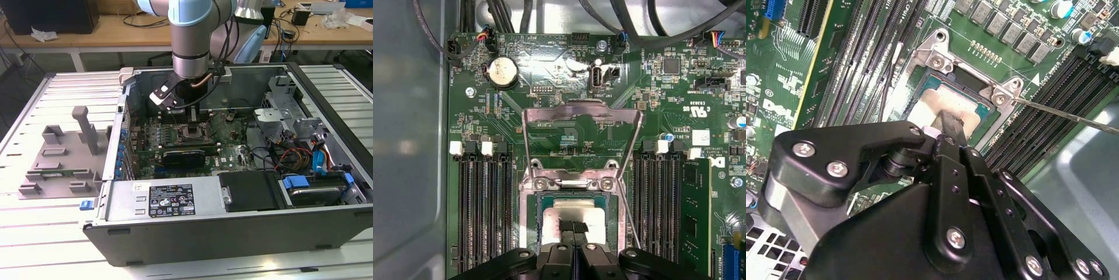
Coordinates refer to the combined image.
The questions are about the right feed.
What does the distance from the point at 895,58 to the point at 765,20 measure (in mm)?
72

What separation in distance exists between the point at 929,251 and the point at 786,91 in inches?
5.85

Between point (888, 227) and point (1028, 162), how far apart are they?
0.143m

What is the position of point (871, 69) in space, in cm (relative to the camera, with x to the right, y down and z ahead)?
(-3.8, -4.3, 14.5)

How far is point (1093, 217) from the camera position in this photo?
0.440ft

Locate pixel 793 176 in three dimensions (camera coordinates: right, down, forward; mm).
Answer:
(-40, 11, 66)

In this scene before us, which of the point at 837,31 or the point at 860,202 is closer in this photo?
the point at 837,31

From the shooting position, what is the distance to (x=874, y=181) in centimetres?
10.4

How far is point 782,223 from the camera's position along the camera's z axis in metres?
0.076

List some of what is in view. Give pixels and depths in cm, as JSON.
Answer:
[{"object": "cpu", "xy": [934, 104], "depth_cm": 14.9}]

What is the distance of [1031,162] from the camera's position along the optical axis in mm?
179

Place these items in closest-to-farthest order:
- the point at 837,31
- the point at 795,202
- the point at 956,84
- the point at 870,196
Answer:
the point at 795,202 → the point at 837,31 → the point at 956,84 → the point at 870,196

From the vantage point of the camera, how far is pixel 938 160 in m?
0.101

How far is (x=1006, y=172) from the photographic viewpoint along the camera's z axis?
0.128m

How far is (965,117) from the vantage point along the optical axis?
15.4 centimetres

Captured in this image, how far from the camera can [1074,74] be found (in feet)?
0.479

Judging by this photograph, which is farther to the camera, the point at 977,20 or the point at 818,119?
the point at 818,119

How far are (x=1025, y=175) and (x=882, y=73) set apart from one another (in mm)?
135
